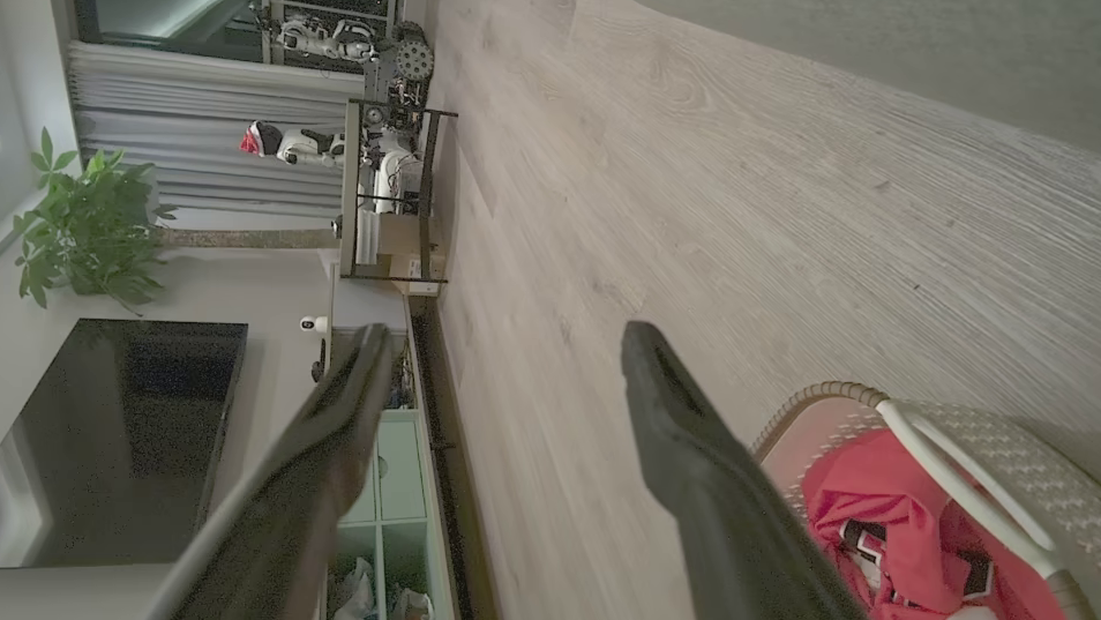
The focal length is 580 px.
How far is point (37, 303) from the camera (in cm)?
286.3
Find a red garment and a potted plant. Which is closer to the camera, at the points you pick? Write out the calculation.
Red garment: at (868, 483), depth ~ 39.3 cm
Potted plant: at (89, 232), depth ~ 330.9 cm
Comparison: 39.3 < 330.9
Closer: red garment
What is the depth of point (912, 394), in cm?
48.7
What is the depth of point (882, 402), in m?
0.358
